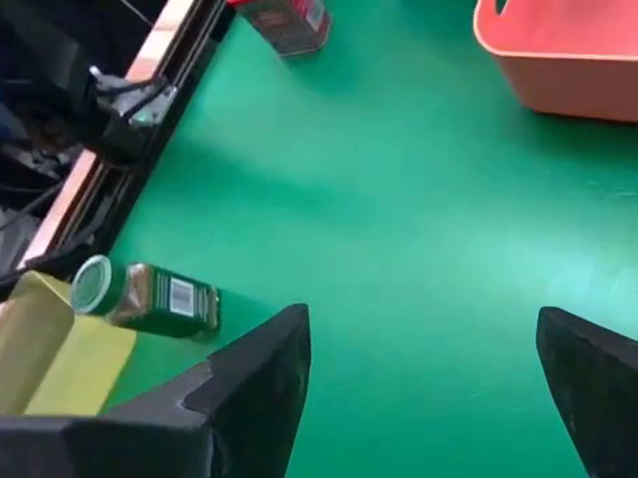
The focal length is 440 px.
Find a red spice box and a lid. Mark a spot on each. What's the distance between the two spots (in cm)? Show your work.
Red spice box: pixel (288, 29), depth: about 44.8 cm
Lid: pixel (100, 279), depth: about 31.2 cm
Difference in the image plane: about 26.8 cm
Depth difference = 44.8 - 31.2 = 13.6 cm
Total distance = sqrt(difference in the image plane^2 + depth difference^2) = sqrt(26.8^2 + 13.6^2) = 30.1 cm
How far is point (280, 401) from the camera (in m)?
0.081
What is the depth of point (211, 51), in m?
0.546
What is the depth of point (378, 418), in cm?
30.2
